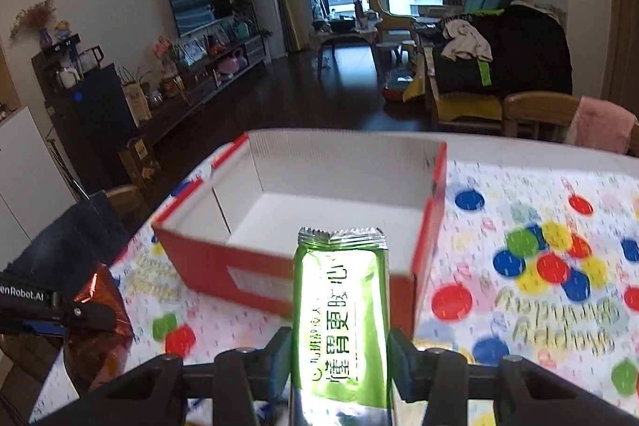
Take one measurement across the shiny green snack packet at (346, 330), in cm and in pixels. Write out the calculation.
True span: about 3.9 cm
Edge pixels: (293, 330), (390, 330)
Span in the image = 390 - 293 = 97 px
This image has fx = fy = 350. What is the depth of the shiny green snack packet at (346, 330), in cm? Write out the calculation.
Depth = focal length * true span / span in the image = 350 * 3.9 / 97 = 14.1 cm
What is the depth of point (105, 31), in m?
1.869
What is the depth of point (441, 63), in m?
1.628
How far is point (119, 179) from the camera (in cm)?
203.3
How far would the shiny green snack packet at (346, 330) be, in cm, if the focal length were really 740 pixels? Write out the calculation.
Depth = focal length * true span / span in the image = 740 * 3.9 / 97 = 29.8 cm
